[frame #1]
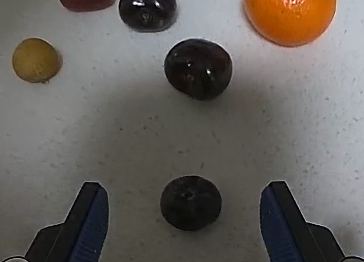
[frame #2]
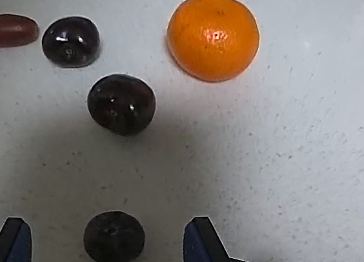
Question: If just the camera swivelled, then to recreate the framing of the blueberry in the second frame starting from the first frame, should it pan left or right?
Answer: right

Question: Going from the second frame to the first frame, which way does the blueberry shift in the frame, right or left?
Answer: right

